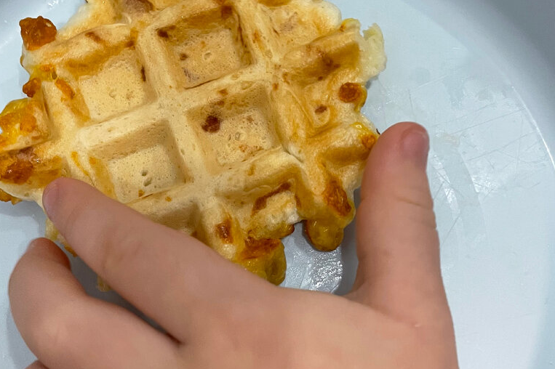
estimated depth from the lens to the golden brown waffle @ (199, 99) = 19.1 cm.
